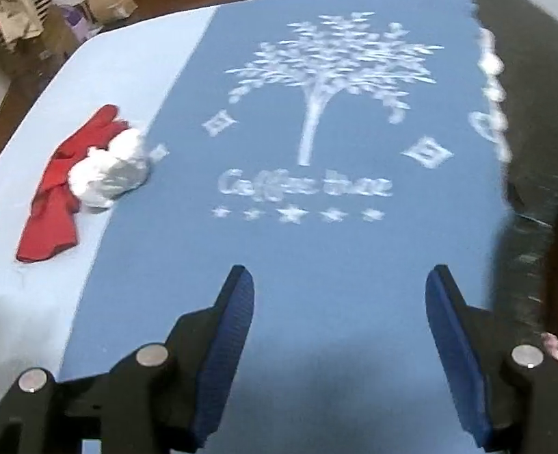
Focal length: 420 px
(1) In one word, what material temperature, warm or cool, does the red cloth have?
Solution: Unknown
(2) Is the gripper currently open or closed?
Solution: The gripper is open.
(3) Is the spot at pixel 538,326 less than 40 centimetres away from where the picture was taken? True or false?
Solution: True.
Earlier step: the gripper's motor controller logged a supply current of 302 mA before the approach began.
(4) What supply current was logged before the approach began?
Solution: 302 mA
(5) what is distance of the rag @ 62,198 to the camera
[centimeters]
Solution: Its depth is about 35.8 centimetres.
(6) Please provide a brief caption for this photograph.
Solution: Gripper above a decorated blue mat
